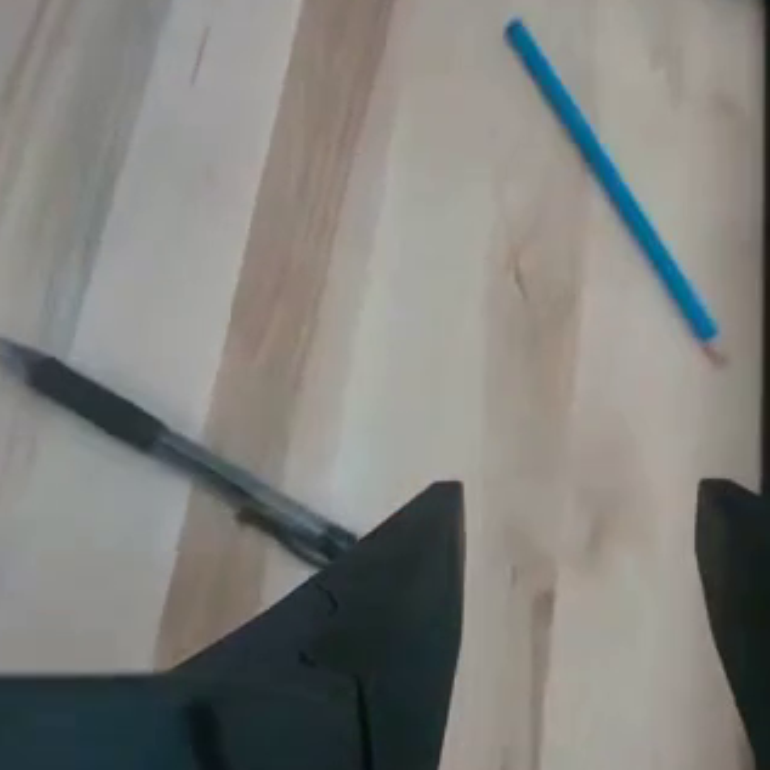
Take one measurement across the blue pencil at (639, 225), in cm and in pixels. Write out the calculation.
True size ≈ 16.6 cm
Opposite edges: (510, 22), (716, 346)
Apparent size = sqrt((716 - 510)^2 + (346 - 22)^2) = 384 px
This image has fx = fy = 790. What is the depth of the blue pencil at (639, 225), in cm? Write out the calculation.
Depth = focal length * true size / apparent size = 790 * 16.6 / 384 = 34.2 cm
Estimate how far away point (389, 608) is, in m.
0.069
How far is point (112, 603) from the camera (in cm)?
23.2
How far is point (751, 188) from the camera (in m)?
0.379
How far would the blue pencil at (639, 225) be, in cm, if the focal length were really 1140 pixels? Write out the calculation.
Depth = focal length * true size / apparent size = 1140 * 16.6 / 384 = 49.3 cm
